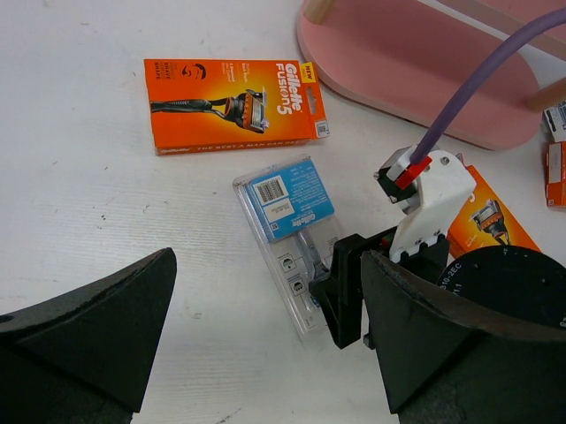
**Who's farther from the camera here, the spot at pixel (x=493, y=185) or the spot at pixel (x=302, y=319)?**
the spot at pixel (x=493, y=185)

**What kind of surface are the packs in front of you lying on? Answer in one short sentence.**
They are lying on a flat, white surface.

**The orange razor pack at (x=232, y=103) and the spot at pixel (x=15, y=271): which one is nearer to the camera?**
the spot at pixel (x=15, y=271)

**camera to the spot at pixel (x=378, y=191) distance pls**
44.1 centimeters

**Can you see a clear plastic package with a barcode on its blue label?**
Yes, near the middle.

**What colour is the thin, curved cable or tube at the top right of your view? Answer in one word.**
Purple

